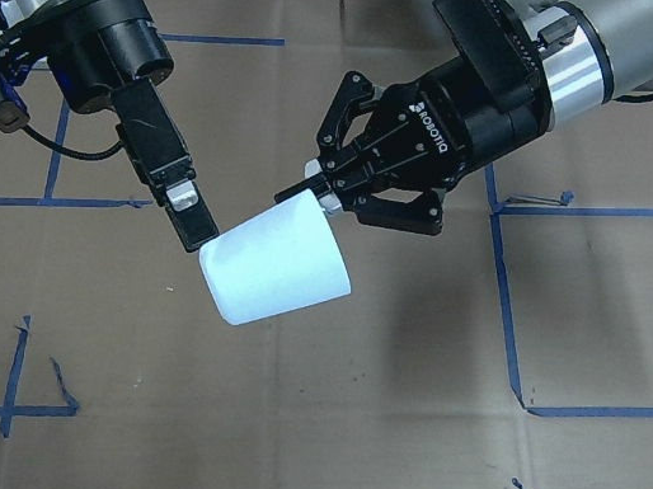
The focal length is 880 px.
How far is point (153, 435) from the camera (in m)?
0.836
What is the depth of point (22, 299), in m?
0.903
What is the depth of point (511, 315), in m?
0.913
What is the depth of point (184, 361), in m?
0.871
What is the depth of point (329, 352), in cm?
88.3
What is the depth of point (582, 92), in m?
0.583
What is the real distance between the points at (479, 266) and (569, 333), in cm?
11.7
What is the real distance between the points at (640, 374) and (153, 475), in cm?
49.0
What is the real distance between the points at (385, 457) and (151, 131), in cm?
43.0
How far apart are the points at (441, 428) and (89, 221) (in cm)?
43.0
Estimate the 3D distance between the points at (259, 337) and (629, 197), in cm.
44.6
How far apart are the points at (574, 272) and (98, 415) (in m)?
0.512
